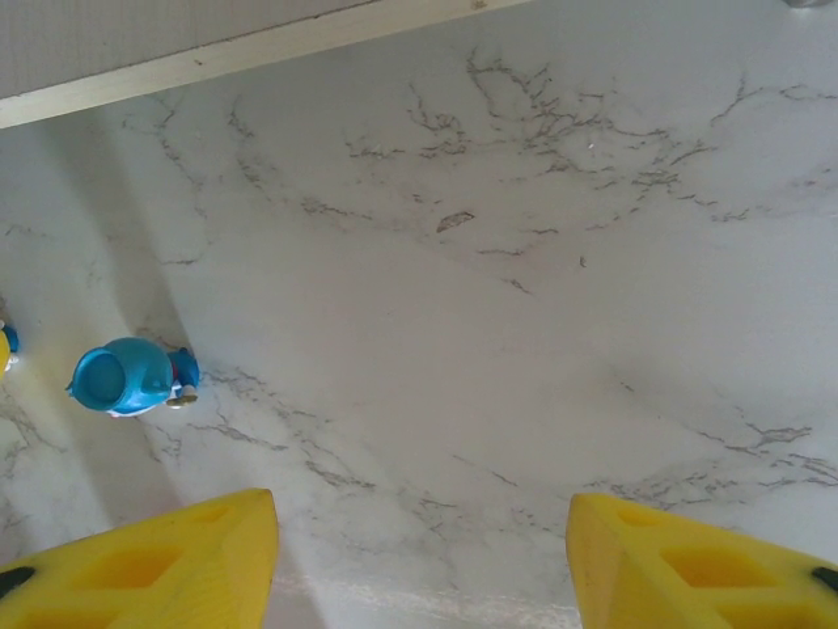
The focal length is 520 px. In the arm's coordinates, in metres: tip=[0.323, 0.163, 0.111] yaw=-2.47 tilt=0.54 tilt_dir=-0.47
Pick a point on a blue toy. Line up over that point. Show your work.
Blue toy: pixel (125, 376)
Where the gripper would land: (488, 433)
Offset right in the picture ≈ -0.118 m
Offset up in the picture ≈ 0.021 m
Picture right, in the arm's axes = (cos(yaw), sin(yaw)) = (cos(-2.47), sin(-2.47)) = (-0.783, -0.622)
Picture up, in the arm's axes = (-sin(yaw), cos(yaw)) = (0.622, -0.783)
Move = offset right · picture right + offset up · picture up = -0.118 · (-0.783, -0.622) + 0.021 · (0.622, -0.783) = (0.105, 0.057) m
Target = tip + move = (0.323, 0.163) + (0.105, 0.057) = (0.428, 0.220) m
Length of the move = √(0.105² + 0.057²) = 0.119 m
Lined up to begin with (within 0.02 m)? 0.119 ≥ 0.02, so no
